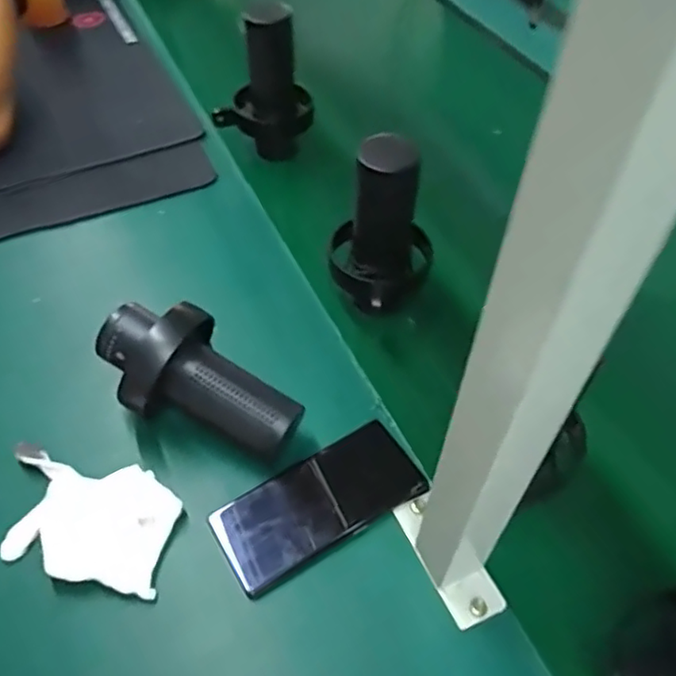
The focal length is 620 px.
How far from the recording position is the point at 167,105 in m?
0.822

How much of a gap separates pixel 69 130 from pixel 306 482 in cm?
57.3

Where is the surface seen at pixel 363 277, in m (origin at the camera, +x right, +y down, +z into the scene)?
(0.024, -0.056, 0.573)

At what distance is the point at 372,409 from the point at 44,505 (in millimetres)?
275

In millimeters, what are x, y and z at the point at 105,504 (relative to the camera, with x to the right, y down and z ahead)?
(-178, 128, 479)

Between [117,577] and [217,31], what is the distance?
1.110 m

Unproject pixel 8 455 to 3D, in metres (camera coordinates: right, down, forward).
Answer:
(-0.273, 0.098, 0.517)

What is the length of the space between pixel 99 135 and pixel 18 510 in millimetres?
495

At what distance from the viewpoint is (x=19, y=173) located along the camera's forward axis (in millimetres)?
741

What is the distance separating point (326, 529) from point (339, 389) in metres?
0.136

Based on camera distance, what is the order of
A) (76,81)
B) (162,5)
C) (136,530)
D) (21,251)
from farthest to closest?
(162,5) > (76,81) > (21,251) > (136,530)

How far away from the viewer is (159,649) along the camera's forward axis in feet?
1.432

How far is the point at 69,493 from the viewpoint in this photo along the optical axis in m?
0.487

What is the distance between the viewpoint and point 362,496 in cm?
49.2

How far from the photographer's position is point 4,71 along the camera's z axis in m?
0.707

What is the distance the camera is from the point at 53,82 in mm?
852

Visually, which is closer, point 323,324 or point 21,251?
point 323,324

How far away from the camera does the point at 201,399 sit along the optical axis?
1.618 ft

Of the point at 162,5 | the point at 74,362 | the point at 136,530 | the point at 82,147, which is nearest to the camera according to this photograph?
the point at 136,530

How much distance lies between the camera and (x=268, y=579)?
0.451 metres

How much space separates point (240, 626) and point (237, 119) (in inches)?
22.21

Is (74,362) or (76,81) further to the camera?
(76,81)

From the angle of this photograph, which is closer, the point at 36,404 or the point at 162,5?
the point at 36,404
